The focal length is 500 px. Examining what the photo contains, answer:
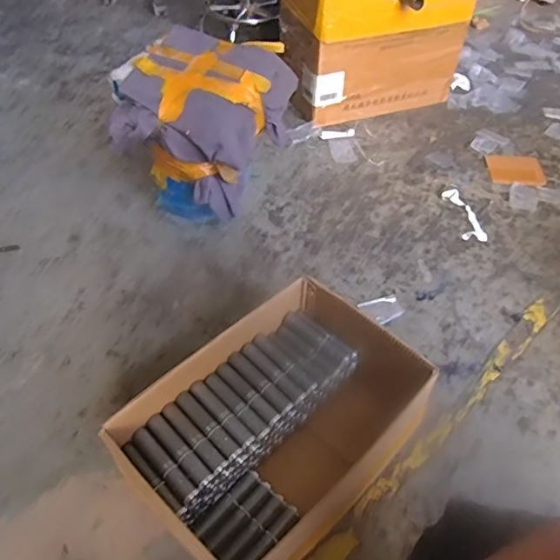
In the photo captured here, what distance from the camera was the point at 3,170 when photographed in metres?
1.256

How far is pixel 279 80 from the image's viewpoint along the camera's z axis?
3.352 feet

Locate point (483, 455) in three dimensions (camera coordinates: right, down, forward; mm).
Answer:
(325, 279, 788)

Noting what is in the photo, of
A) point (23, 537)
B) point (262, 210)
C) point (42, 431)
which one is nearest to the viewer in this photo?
point (23, 537)

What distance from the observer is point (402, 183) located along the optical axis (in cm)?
124.8

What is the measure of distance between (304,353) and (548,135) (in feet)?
3.602

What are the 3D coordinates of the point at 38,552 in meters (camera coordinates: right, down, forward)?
(-0.334, 0.377, 0.690)

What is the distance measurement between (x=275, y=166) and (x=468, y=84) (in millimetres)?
748

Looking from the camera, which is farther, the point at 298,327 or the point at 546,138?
the point at 546,138

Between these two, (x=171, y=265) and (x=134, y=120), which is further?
(x=171, y=265)

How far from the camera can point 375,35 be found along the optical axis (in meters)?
1.304

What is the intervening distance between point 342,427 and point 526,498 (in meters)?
0.291

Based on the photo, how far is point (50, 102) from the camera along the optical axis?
1.473 m

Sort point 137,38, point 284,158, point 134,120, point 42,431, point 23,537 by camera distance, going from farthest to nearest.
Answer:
point 137,38 > point 284,158 > point 134,120 > point 42,431 > point 23,537

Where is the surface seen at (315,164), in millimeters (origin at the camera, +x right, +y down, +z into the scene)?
(92, -300, 1309)

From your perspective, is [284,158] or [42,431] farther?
[284,158]

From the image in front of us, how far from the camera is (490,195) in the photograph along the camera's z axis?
1.234 m

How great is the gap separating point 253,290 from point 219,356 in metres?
0.234

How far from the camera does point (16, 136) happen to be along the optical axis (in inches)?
53.80

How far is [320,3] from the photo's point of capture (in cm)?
120.9

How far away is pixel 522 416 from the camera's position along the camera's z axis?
829 millimetres

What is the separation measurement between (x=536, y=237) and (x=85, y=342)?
0.991m

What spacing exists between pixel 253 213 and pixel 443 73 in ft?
2.517
